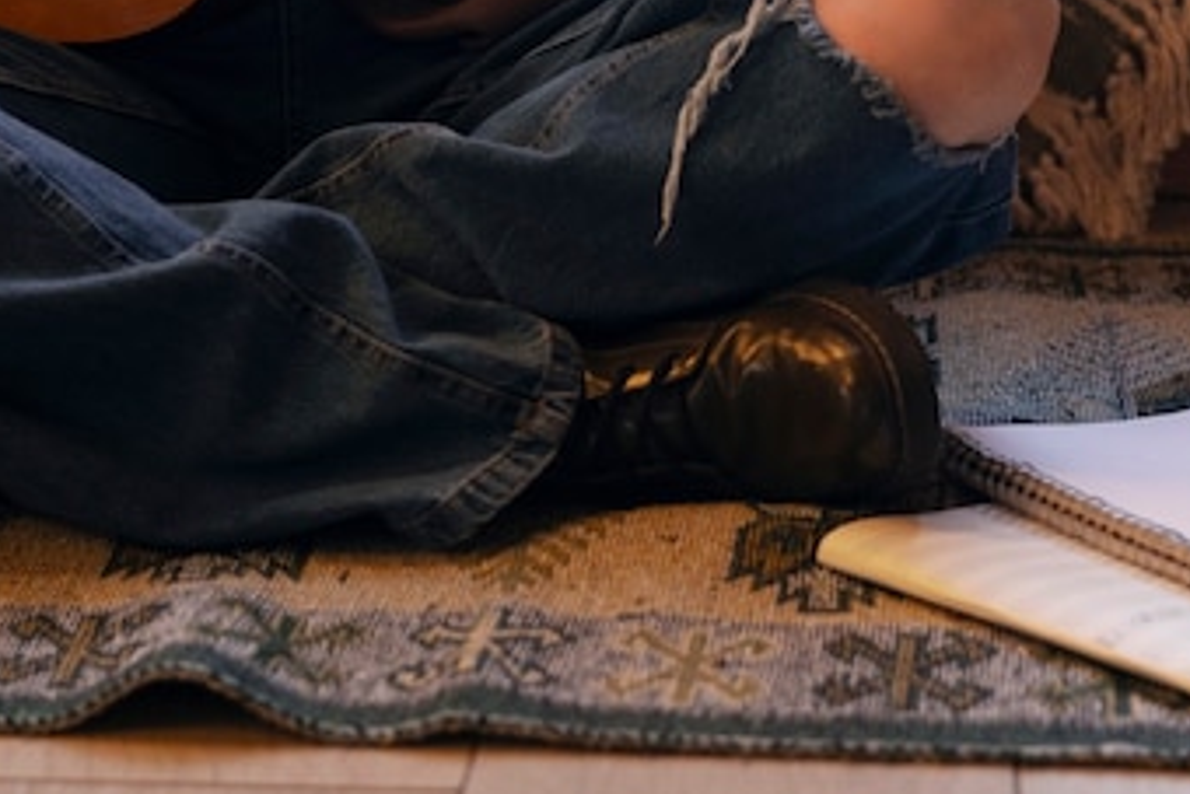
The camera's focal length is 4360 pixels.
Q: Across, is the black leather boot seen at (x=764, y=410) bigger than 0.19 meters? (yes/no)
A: no
